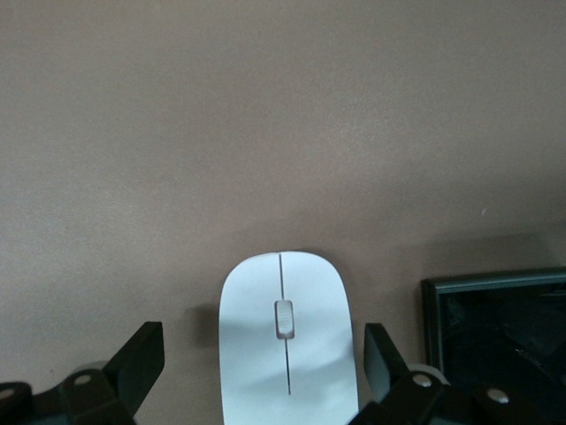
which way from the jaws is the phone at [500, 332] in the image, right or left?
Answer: right
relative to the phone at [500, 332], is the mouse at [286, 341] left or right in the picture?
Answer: left
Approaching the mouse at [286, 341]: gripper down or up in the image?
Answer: up
